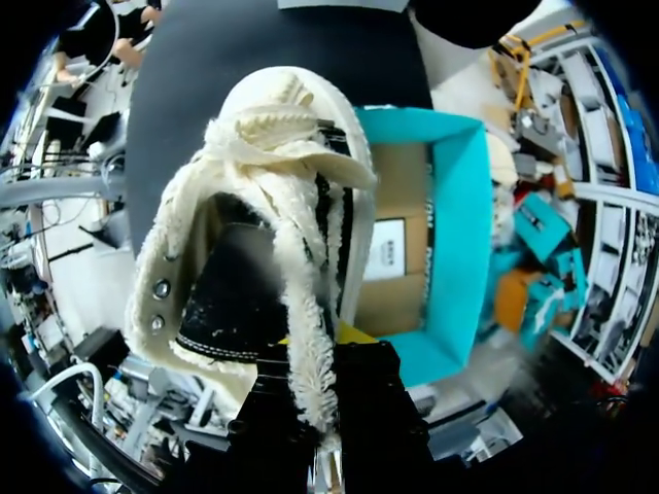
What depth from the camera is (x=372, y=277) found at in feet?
1.308

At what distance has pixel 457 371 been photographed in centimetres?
28.3

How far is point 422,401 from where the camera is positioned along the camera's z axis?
948 millimetres

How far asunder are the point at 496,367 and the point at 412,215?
201.3cm

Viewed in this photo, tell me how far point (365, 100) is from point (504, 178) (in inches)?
44.64

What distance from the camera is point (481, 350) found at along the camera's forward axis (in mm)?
1246

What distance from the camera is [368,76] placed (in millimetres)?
318

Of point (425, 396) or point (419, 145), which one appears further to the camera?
point (425, 396)

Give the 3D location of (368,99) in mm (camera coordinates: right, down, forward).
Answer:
(68, -262, 329)

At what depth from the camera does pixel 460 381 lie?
86.3 centimetres

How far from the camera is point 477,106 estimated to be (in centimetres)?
99.2

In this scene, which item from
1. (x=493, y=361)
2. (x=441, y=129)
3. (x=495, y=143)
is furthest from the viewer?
(x=493, y=361)

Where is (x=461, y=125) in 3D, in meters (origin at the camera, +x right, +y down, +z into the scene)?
(0.176, -0.160, 0.222)

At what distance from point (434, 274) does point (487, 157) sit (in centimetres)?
23.0

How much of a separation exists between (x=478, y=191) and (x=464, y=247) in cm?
8.9

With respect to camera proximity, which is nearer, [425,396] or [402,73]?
[402,73]

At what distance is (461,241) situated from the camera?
0.294 m

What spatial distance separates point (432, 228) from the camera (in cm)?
36.0

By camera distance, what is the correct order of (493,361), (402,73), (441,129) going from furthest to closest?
1. (493,361)
2. (402,73)
3. (441,129)

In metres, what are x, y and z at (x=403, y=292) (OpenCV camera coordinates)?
(0.143, 0.097, 0.407)

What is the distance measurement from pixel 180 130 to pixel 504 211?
60.73 inches

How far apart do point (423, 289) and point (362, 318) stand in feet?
0.445

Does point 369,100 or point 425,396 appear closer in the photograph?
point 369,100
